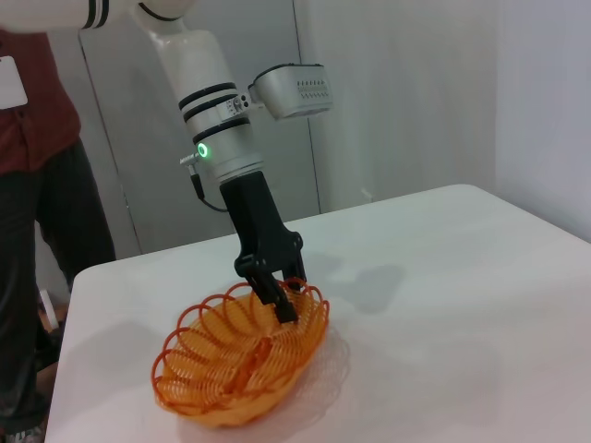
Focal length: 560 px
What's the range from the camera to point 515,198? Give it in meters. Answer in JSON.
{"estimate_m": 0.840}

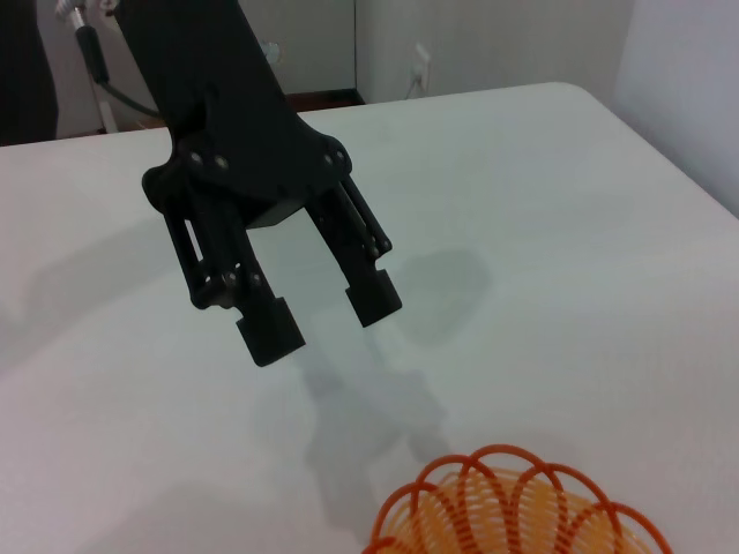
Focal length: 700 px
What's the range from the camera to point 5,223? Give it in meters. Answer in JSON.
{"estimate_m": 0.522}

